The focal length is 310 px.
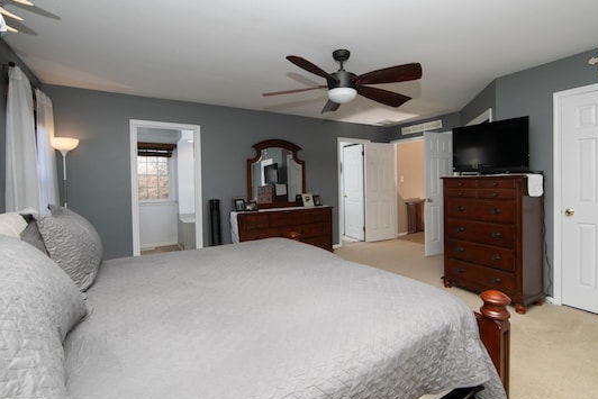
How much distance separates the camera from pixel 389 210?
6068mm

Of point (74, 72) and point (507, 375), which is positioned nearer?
point (507, 375)

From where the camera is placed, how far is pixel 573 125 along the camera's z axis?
262 centimetres

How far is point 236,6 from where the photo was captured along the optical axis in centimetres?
195

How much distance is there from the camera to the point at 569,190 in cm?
270

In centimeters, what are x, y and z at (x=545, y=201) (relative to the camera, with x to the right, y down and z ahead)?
(248, 2, 288)

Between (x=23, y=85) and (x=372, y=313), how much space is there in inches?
127

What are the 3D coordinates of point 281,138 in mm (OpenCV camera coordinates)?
(-267, -1007, 5022)

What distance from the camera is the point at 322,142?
17.7 feet

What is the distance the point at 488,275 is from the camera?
294 cm

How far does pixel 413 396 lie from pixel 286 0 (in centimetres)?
213

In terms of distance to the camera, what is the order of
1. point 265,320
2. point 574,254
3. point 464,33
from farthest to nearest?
point 574,254
point 464,33
point 265,320

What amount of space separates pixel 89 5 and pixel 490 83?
3.81 meters

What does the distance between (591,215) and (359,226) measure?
12.5ft

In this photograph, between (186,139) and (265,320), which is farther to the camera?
(186,139)

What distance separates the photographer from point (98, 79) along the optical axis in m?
3.43

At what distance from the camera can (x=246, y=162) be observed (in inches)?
188

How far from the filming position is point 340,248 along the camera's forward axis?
5.46 metres

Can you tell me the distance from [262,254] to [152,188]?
4790 mm

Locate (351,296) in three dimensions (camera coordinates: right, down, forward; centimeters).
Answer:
(23, 41, 132)

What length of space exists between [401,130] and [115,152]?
4686mm

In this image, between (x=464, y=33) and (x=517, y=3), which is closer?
(x=517, y=3)

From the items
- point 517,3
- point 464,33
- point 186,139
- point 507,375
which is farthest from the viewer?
point 186,139
